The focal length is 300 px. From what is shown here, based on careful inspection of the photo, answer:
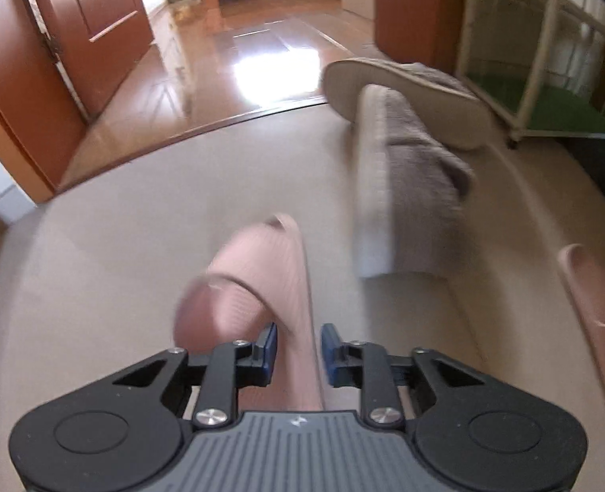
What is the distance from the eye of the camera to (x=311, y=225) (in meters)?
0.31

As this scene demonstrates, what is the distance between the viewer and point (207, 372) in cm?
7.7

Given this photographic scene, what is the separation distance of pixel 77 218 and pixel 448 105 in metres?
0.55

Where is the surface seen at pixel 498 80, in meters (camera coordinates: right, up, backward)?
(0.401, 0.347, -0.434)

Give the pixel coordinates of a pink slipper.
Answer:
(258, 279)

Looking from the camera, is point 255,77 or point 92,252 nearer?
point 92,252

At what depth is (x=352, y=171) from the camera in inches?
13.97

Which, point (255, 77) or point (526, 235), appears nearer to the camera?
point (526, 235)

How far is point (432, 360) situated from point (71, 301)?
38.0 centimetres

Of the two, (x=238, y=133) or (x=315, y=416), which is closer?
(x=315, y=416)

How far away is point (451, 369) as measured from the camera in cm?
7.6

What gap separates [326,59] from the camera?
1.878 ft

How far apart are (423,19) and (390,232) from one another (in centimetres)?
48.6

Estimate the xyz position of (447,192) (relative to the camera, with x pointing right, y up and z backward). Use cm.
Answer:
(12.2, 4.6, -22.5)

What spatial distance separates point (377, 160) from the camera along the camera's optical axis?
236 mm

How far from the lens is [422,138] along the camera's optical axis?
24.7cm

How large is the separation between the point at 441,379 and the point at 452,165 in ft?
0.78

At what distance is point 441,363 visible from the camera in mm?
79
